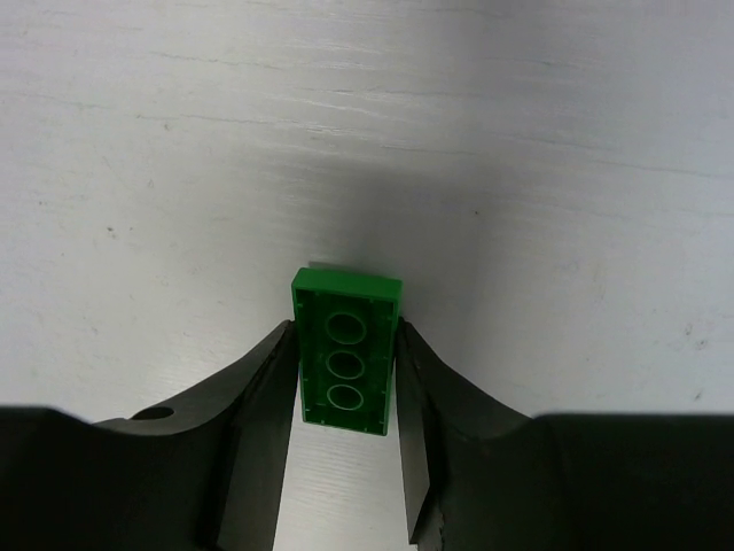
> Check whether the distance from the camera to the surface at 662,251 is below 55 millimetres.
no
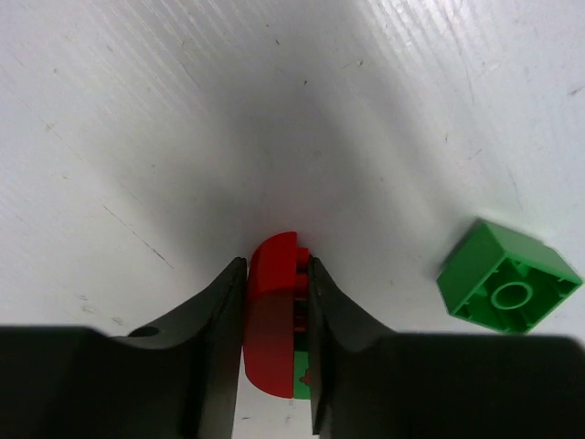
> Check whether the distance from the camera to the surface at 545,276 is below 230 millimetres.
yes
